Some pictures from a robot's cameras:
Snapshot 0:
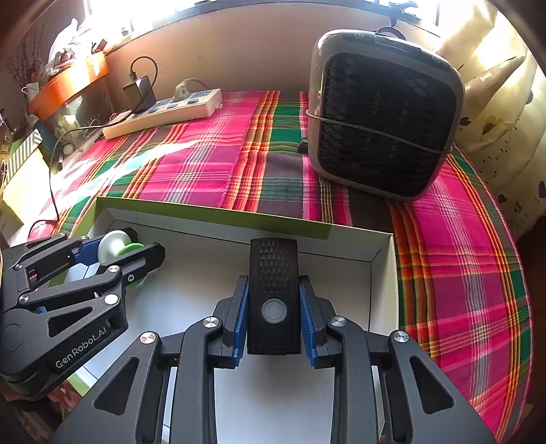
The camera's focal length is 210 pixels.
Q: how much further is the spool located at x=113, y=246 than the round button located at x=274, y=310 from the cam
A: About 2.2 centimeters.
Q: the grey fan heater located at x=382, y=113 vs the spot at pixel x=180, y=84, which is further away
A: The spot at pixel x=180, y=84.
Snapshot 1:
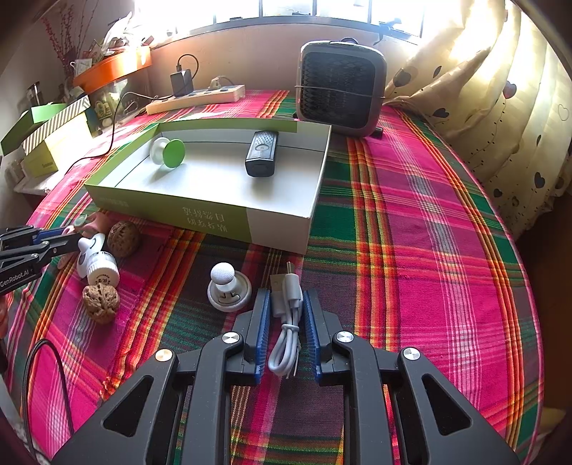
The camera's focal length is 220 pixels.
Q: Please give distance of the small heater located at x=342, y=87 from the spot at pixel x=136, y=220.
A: About 27.4 centimeters.
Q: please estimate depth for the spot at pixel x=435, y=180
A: About 21.6 centimeters.
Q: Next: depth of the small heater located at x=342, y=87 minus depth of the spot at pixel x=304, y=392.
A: About 12.4 centimeters.
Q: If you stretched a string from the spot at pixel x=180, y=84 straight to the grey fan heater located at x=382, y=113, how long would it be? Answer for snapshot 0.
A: About 34.0 centimeters.
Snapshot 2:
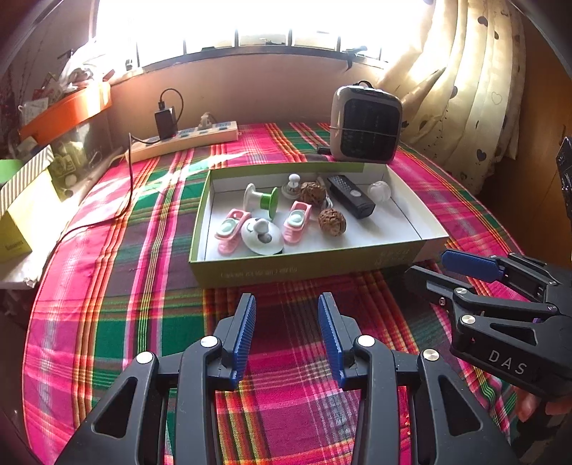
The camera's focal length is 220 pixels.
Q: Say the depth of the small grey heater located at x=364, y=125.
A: About 28.9 centimeters.
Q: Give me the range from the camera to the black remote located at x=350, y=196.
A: About 23.9 centimeters.
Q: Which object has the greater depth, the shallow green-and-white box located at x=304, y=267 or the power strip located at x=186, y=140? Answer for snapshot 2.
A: The power strip.
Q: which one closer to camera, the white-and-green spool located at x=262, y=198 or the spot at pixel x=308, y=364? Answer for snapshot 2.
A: The spot at pixel x=308, y=364.
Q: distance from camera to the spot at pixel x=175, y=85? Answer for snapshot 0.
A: About 37.7 centimeters.
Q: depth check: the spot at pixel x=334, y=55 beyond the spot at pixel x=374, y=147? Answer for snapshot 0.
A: No.
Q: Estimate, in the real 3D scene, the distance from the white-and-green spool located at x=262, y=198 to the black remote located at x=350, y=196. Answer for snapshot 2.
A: About 9.9 centimeters.
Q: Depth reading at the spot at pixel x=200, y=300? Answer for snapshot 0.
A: About 12.6 centimeters.
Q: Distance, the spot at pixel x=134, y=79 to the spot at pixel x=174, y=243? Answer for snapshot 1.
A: About 67.0 centimeters.
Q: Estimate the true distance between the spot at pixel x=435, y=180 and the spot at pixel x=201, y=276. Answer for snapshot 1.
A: About 27.0 centimeters.
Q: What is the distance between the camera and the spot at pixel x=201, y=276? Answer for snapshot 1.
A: About 13.9 centimeters.
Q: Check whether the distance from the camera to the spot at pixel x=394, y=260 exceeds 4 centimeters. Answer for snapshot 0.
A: Yes.
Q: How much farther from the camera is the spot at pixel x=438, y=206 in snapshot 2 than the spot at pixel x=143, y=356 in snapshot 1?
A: 17.8 centimeters.
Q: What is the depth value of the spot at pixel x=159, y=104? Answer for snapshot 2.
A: About 33.8 centimeters.
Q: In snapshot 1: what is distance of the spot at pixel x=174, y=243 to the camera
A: About 15.6 centimeters.
